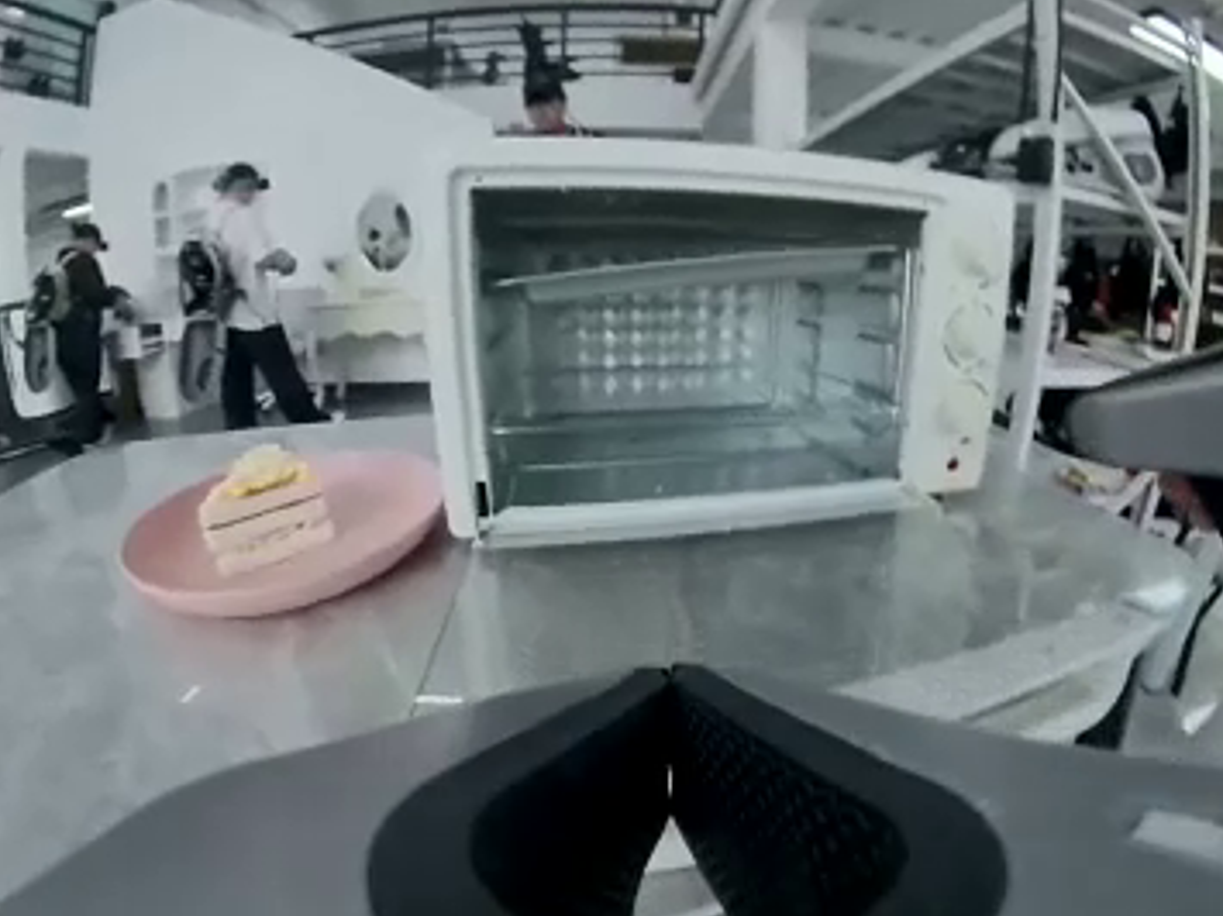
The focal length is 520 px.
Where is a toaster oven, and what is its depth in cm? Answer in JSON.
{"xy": [670, 335], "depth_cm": 56.2}
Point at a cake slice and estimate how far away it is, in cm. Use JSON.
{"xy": [266, 511], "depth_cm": 29.5}
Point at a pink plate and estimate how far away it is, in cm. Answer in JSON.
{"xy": [380, 494], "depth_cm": 38.4}
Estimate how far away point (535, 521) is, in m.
0.340
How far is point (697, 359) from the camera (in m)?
0.572
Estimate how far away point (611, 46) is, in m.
4.656
